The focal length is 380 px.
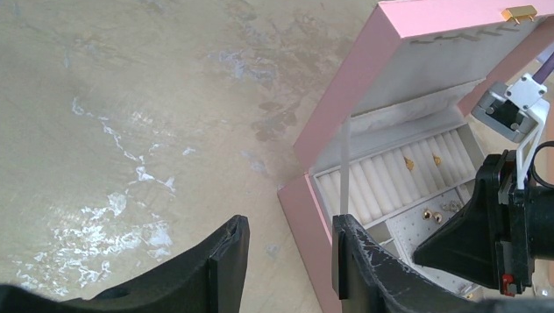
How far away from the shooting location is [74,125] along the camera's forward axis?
1.203ft

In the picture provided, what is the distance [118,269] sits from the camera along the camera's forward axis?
0.342 m

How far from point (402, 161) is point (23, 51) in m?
0.385

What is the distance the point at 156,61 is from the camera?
1.351ft

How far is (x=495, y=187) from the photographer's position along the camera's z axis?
0.862ft

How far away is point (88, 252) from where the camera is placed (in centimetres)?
34.0

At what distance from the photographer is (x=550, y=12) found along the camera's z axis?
0.838 feet

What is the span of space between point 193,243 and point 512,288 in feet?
0.912

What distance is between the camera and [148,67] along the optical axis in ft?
1.335

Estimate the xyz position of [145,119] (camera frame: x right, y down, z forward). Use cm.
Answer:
(-12.9, -3.7, 38.9)

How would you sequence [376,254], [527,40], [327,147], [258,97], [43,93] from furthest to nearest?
[258,97], [43,93], [527,40], [327,147], [376,254]

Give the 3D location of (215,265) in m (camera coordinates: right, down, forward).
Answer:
(-0.015, 0.027, 0.094)

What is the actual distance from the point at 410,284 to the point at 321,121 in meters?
0.230

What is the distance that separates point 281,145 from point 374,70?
0.708ft

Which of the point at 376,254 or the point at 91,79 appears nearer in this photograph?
the point at 376,254

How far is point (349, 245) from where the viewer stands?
109 mm

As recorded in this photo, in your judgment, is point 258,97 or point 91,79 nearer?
point 91,79

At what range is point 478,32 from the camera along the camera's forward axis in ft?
0.890

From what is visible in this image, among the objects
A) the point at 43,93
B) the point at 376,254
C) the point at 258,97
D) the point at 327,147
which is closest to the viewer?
the point at 376,254

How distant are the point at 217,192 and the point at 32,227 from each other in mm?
156

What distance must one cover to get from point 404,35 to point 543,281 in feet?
1.657

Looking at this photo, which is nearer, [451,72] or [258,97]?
[451,72]

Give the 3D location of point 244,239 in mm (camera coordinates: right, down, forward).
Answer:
(-11, 28, 130)
